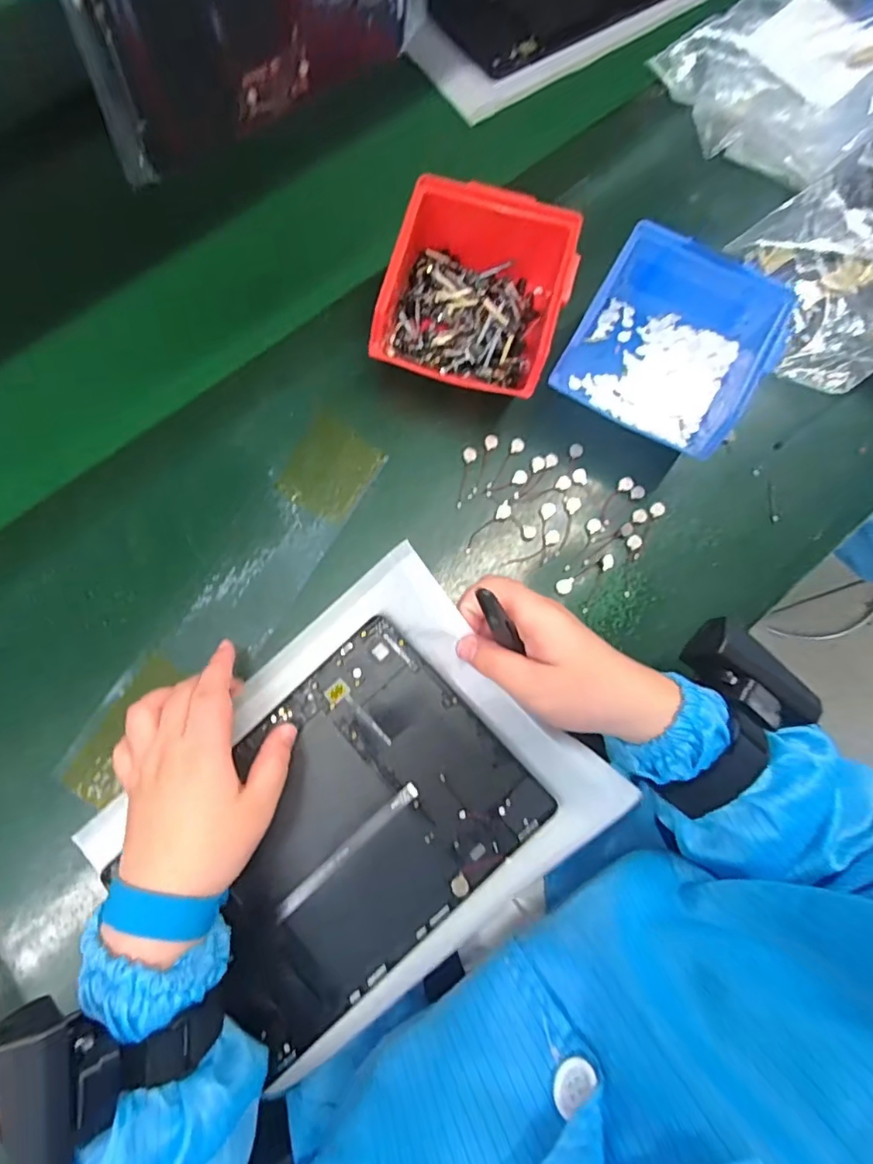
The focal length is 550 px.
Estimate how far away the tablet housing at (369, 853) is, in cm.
33.3
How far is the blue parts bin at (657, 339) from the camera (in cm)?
40.1
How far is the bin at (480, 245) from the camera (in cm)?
40.5
